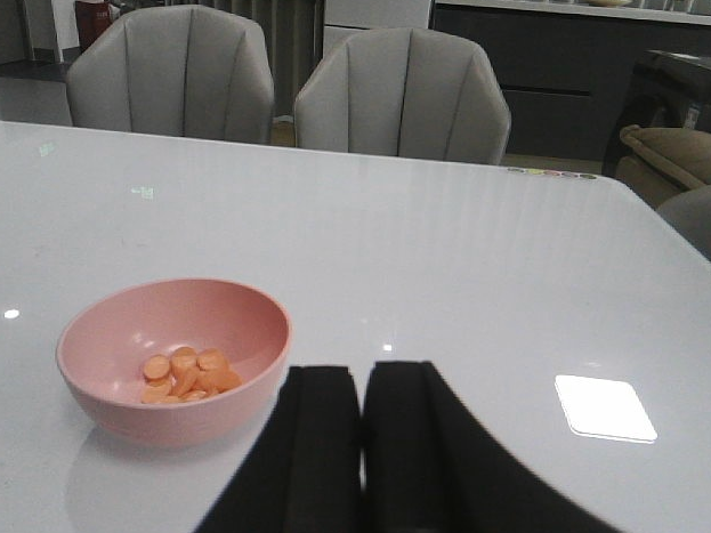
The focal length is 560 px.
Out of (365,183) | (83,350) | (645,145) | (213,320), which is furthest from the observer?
(645,145)

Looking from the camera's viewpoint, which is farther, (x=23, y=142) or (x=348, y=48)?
(x=348, y=48)

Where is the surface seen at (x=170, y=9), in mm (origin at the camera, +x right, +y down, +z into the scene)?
(-445, -619, 1344)

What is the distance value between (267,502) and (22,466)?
305 millimetres

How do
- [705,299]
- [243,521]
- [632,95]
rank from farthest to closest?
[632,95]
[705,299]
[243,521]

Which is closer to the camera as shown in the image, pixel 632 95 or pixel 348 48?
pixel 348 48

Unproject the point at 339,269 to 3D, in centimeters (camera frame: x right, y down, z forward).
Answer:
(-1.6, 0.3, 55.3)

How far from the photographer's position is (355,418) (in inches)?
4.10

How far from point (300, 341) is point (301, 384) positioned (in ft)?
1.088

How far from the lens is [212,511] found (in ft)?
0.257

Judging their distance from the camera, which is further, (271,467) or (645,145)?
(645,145)

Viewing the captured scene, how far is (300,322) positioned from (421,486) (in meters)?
0.383

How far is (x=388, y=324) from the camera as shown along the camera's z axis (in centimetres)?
47.3

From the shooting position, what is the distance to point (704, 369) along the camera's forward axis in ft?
1.506

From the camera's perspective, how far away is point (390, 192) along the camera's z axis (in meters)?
0.762

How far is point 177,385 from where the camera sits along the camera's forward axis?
37.1 centimetres

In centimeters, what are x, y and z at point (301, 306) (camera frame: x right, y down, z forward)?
(-4.7, 3.5, 48.8)

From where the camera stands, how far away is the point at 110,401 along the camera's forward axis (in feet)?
0.940

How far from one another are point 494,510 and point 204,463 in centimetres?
28.9

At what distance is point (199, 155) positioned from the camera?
0.842 meters

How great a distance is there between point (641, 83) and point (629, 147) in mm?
549

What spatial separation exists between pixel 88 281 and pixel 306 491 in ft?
1.553

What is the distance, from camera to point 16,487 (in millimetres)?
304
